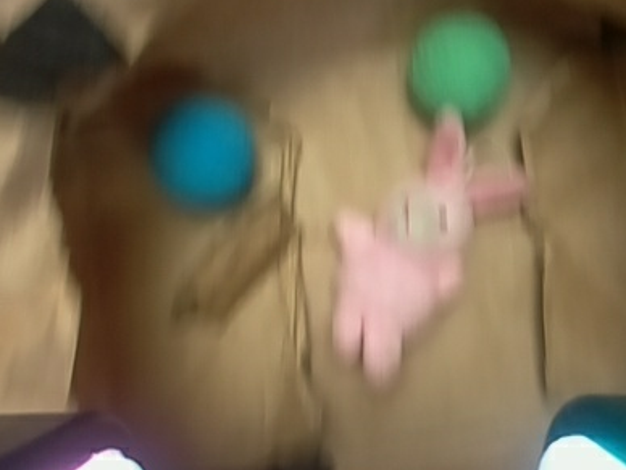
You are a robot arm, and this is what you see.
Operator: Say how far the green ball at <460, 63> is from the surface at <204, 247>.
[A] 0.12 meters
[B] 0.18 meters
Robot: A
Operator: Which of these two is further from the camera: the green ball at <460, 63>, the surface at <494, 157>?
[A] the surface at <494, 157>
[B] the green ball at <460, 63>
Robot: A
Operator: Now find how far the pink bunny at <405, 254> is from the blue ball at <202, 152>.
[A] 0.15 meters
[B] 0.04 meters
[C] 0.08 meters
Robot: C
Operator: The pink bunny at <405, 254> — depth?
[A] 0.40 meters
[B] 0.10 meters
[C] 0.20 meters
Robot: C
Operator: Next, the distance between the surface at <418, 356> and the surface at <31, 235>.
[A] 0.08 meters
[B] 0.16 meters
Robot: B
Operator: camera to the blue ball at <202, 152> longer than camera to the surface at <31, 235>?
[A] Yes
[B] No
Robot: A
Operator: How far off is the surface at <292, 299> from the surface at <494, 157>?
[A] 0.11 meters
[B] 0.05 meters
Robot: A
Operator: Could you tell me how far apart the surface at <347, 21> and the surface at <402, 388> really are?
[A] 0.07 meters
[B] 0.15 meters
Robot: B
